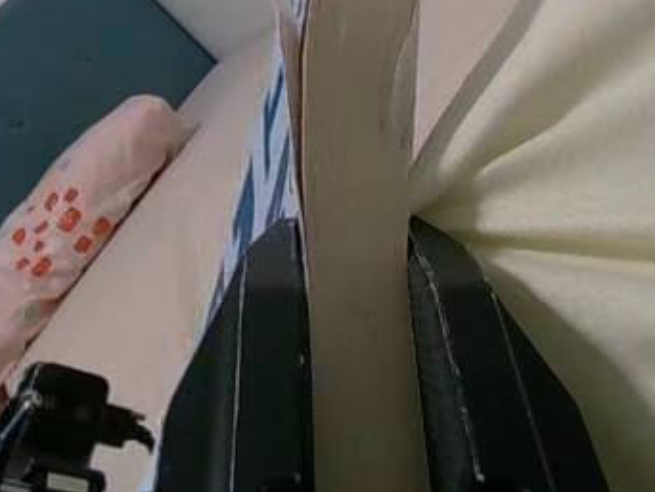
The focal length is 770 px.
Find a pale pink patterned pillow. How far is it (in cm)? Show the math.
Location: (58, 234)
Edges: (7, 218), (81, 271)
Apparent size = sqrt((81 - 7)^2 + (271 - 218)^2) = 91 px
Physical size ≈ 14.8 cm
Distance = focal length * physical size / apparent size = 770 * 14.8 / 91 = 125.2 cm
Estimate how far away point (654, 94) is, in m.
0.113
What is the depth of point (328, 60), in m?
0.102
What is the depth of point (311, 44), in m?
0.103
